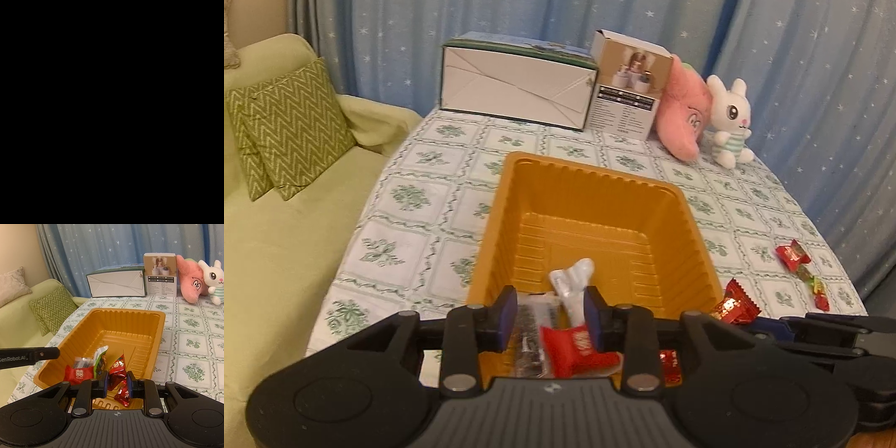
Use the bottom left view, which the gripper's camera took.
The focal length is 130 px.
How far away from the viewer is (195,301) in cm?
40.3

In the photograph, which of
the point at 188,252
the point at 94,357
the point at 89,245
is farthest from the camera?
the point at 89,245

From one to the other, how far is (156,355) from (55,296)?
1.19 metres

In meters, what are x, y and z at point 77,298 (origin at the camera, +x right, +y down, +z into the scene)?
(-0.356, -0.393, 1.253)

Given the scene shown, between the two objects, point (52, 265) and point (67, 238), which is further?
point (52, 265)

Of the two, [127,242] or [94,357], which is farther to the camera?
[127,242]

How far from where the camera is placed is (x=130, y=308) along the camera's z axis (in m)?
0.48

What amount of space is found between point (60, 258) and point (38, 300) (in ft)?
1.69

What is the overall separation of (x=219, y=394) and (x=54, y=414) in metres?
0.28

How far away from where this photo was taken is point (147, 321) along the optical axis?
0.33 metres

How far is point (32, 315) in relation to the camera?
1098 mm

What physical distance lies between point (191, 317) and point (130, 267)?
1.147 ft

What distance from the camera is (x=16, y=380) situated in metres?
0.79

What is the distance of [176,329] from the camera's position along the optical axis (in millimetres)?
337

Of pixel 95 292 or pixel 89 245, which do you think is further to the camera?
pixel 89 245

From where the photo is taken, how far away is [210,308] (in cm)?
38.2

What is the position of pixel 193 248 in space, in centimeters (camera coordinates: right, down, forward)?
(40.7, -45.8, 44.9)

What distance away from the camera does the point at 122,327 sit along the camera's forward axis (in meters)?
0.37

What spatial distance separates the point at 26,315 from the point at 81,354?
107.1cm

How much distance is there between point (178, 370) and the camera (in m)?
0.24

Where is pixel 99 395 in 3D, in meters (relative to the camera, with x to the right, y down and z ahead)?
(-0.009, 0.043, 0.088)

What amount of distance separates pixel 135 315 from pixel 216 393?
0.27m

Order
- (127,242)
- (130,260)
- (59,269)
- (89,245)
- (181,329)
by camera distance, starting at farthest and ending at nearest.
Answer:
(59,269)
(89,245)
(130,260)
(127,242)
(181,329)
